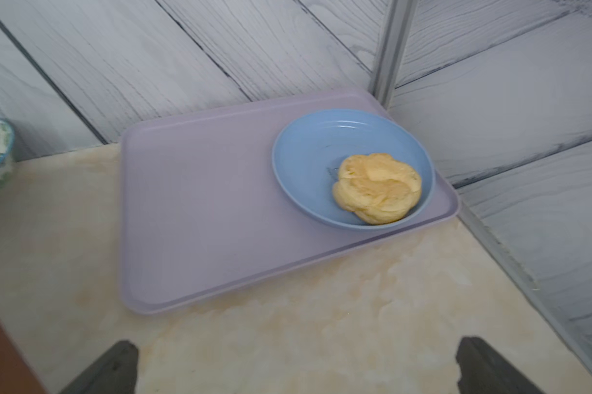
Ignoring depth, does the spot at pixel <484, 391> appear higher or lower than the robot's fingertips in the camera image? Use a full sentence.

The spot at pixel <484, 391> is lower in the camera image.

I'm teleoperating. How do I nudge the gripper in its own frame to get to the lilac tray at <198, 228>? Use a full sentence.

You'd move 105 mm to the left, 126 mm down and 214 mm forward.

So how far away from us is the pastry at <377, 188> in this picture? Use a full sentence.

The distance from the camera to the pastry at <377, 188> is 347 mm.

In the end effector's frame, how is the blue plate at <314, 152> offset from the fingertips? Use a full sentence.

Move the gripper 22 mm to the right, 94 mm down and 321 mm forward.

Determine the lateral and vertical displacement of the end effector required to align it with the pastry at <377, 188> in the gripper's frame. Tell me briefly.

Move 85 mm to the right and 93 mm down.

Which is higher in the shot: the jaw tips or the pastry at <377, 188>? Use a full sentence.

In the shot, the pastry at <377, 188> appears higher than the jaw tips.

